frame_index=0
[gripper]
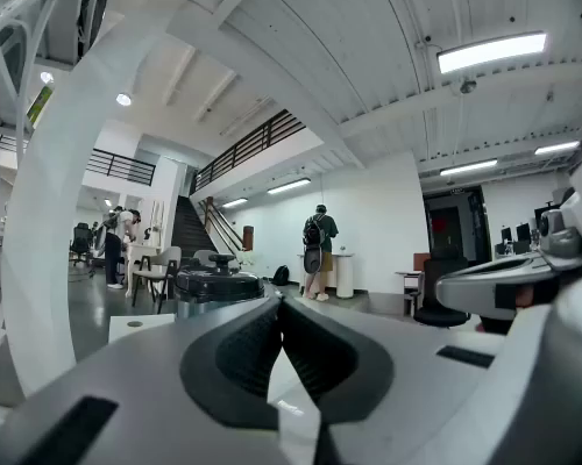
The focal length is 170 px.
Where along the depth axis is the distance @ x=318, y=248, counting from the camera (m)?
2.82 m
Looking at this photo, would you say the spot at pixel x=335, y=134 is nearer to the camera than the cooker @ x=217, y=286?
no
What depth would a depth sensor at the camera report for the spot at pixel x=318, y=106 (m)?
1.86 m
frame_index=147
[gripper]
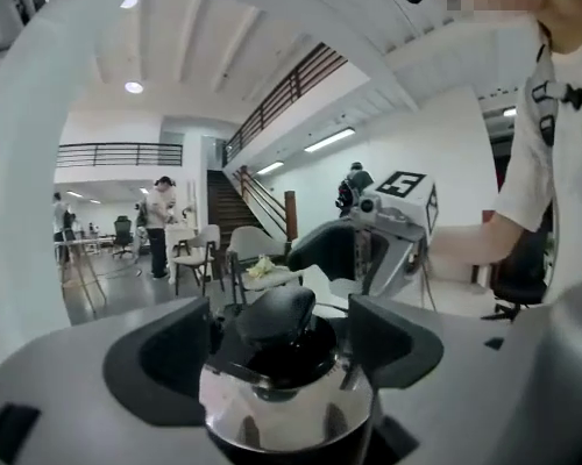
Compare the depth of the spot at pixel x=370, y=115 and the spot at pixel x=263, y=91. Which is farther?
the spot at pixel x=263, y=91
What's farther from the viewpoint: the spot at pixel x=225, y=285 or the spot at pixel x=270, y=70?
the spot at pixel x=270, y=70
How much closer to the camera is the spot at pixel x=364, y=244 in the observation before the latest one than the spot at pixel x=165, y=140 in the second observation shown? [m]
1.23 m
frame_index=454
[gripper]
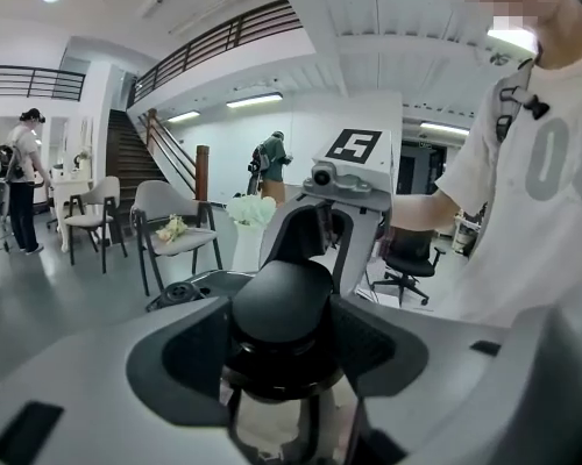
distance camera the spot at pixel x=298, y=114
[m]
2.84 m
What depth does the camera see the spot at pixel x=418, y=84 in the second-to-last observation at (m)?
1.68 m
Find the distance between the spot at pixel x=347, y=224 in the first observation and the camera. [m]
3.40 m
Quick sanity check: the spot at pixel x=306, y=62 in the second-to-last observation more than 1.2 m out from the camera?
yes
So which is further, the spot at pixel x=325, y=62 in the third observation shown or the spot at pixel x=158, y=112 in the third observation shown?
the spot at pixel x=158, y=112 in the third observation shown
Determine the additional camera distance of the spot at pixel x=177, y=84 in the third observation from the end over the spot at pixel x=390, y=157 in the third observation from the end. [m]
0.88 m
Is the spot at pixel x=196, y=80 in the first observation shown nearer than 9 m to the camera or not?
yes
